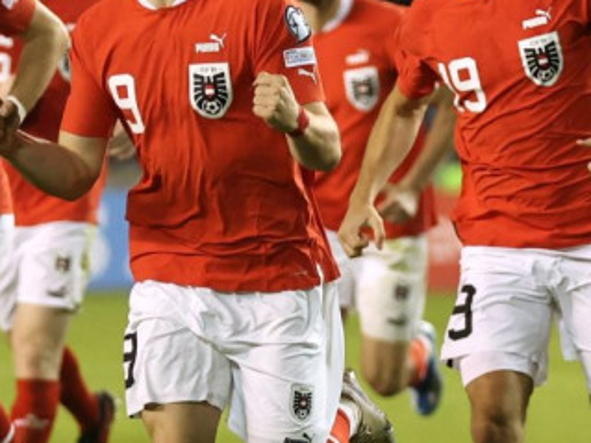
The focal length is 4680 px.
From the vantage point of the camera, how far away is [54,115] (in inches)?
757

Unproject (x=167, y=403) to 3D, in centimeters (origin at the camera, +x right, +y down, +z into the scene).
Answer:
(-36, 51, 1315)

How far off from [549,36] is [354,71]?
17.9 feet

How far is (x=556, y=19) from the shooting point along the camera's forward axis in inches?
573

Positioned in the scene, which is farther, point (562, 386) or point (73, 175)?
point (562, 386)

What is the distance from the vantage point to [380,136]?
15646mm

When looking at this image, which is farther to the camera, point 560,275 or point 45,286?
point 45,286

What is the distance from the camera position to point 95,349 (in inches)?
1459

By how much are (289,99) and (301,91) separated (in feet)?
3.24

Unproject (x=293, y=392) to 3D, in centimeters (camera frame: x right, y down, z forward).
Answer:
(-1, 48, 1329)

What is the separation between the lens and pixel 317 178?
2008cm

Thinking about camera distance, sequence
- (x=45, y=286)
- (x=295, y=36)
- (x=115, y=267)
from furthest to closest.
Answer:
(x=115, y=267) > (x=45, y=286) > (x=295, y=36)

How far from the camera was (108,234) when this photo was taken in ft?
161

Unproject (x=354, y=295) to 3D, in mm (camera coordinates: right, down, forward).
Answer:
(271, 339, 21368)

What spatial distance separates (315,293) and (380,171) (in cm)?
188

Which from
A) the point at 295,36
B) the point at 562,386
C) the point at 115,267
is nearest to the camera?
the point at 295,36

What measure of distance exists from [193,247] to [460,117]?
2059mm

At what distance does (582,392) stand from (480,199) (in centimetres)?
1638

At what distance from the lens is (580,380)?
108ft

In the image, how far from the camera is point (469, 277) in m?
14.8

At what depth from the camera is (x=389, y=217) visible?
1901 cm

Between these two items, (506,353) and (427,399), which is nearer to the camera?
(506,353)

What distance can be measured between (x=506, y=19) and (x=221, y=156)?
1680mm
